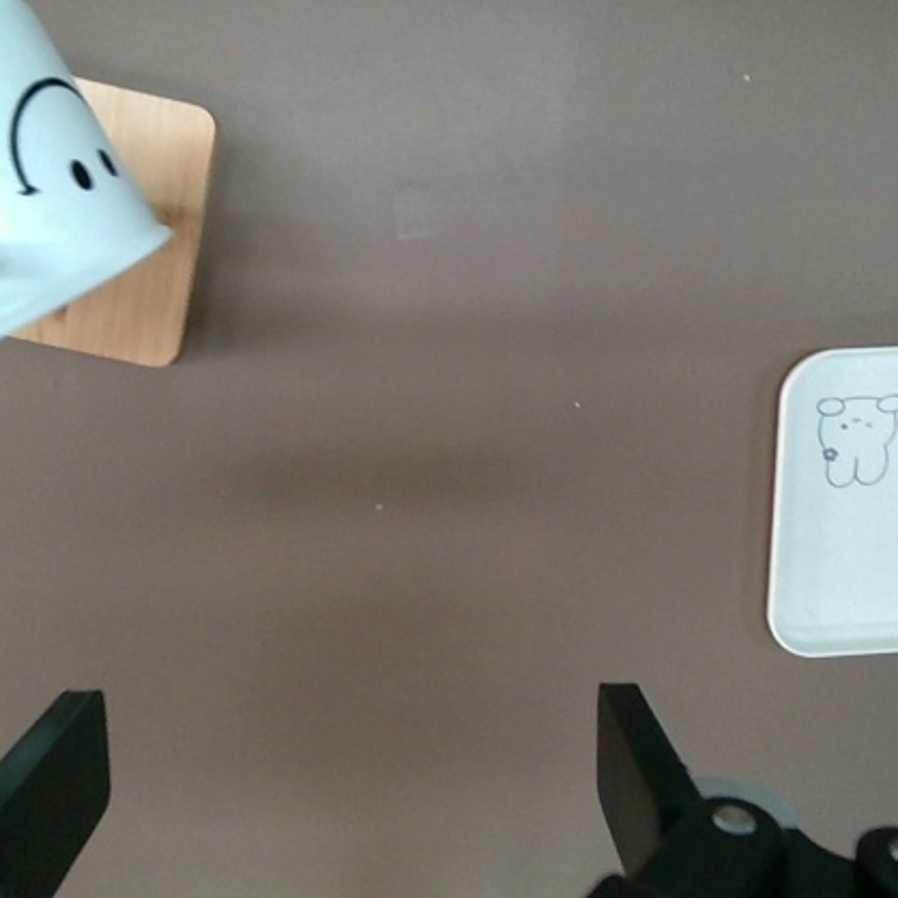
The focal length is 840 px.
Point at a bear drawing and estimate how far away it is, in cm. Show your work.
Location: (860, 424)
Endpoints: (861, 399), (864, 485)
Apparent span = √((864 − 861)² + (485 − 399)²) = 86 px
Actual span ≈ 5.8 cm
Distance from the camera = focal length × actual span / apparent span = 840 × 5.8 / 86 = 56.7 cm
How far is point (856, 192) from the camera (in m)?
0.510
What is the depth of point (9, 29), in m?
0.219
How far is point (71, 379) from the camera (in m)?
0.520
